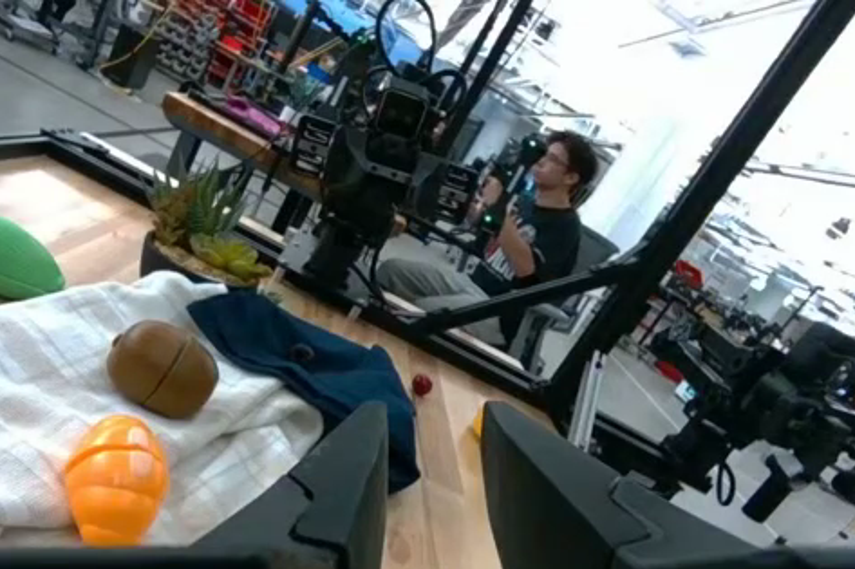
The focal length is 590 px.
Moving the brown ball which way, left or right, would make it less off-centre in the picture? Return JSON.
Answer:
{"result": "right"}
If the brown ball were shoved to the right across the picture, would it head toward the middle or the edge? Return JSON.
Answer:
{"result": "the middle"}
